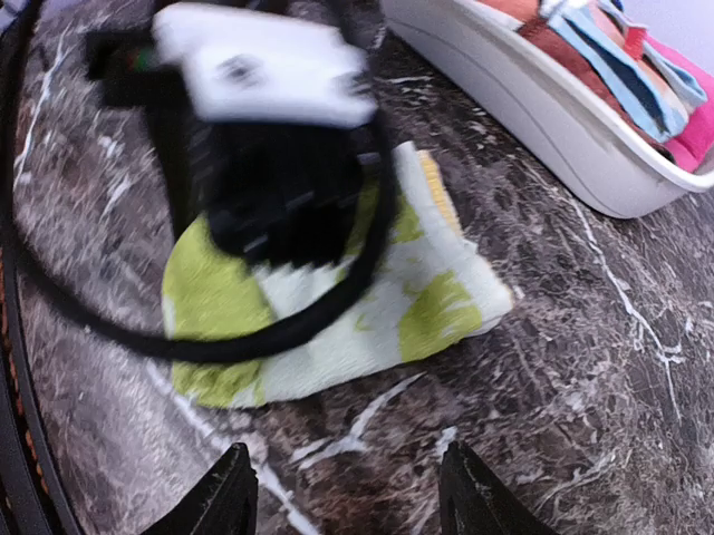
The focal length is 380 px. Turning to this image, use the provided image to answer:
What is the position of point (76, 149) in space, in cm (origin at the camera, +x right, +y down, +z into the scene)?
(-19.4, -8.5, 21.8)

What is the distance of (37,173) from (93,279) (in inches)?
4.56

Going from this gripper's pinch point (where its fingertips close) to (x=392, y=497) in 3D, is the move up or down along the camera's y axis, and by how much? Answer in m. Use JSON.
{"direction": "down", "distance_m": 0.047}

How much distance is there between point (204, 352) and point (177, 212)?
9.3cm

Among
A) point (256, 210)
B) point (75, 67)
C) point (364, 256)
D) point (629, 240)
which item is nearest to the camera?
point (256, 210)

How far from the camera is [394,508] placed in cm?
14.2

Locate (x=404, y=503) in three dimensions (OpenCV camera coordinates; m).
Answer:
(0.025, 0.102, 0.144)

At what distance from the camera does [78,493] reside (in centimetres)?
12.5

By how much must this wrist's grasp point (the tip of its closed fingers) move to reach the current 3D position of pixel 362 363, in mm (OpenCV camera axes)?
(6, -13, 59)

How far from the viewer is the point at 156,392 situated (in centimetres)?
15.5

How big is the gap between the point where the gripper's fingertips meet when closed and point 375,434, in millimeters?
69

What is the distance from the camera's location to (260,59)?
2.73 inches

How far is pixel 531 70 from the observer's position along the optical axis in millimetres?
197

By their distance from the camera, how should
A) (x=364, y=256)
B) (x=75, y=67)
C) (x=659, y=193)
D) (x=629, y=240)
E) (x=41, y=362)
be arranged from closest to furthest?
(x=364, y=256)
(x=41, y=362)
(x=659, y=193)
(x=629, y=240)
(x=75, y=67)

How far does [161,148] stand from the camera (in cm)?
11.8

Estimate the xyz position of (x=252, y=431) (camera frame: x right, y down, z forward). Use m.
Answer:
(-0.041, 0.071, 0.152)

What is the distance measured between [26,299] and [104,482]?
0.370 ft

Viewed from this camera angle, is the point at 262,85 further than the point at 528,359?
No

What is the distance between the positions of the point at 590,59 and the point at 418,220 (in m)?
0.19

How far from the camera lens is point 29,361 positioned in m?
0.15

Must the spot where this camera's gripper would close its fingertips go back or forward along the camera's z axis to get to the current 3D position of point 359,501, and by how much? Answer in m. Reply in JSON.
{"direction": "forward", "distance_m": 0.049}

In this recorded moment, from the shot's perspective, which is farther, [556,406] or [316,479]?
[556,406]

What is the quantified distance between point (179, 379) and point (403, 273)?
0.336 feet

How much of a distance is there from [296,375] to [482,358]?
93 millimetres

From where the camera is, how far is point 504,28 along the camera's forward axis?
0.20m

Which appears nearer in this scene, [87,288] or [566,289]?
[87,288]

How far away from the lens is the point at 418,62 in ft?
0.98
